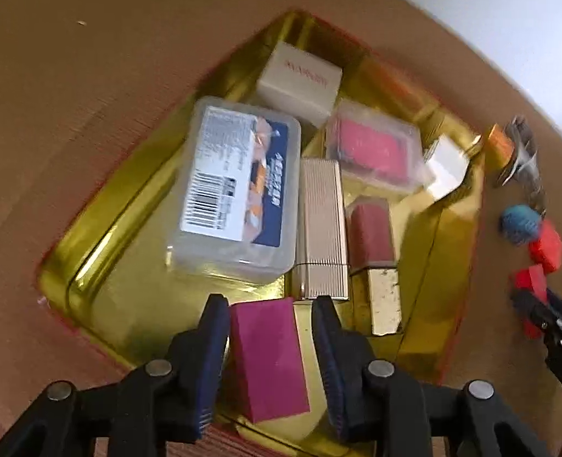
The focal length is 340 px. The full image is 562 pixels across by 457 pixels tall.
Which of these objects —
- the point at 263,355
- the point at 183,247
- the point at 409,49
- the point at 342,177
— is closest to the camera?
the point at 263,355

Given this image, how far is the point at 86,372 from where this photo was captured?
0.503ft

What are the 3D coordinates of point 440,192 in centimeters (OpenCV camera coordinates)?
(12.6, -2.7, 24.3)

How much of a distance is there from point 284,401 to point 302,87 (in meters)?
0.167

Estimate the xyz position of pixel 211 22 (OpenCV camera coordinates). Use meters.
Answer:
(-0.061, -0.184, 0.258)

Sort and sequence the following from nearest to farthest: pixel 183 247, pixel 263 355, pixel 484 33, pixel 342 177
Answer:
pixel 263 355 < pixel 183 247 < pixel 342 177 < pixel 484 33

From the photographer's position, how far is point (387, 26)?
12.92 inches

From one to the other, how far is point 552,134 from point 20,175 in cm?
63.6

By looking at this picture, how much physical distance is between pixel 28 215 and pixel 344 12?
35.9cm

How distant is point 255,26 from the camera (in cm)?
26.9

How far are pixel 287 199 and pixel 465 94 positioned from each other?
0.956 feet

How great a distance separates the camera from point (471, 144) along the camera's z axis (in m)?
0.230

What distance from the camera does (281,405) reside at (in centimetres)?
12.2

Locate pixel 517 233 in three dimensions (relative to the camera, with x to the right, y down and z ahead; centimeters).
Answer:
(21.9, 0.8, 25.6)

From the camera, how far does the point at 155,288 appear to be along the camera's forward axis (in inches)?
7.02

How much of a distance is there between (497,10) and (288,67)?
38.7 cm

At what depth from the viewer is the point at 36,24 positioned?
0.211 m

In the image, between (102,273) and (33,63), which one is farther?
(33,63)

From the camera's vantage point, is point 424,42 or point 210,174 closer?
point 210,174

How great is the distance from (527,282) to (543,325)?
1.79 inches

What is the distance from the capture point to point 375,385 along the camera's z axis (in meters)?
0.073

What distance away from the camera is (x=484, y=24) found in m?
0.354

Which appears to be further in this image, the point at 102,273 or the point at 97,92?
the point at 97,92
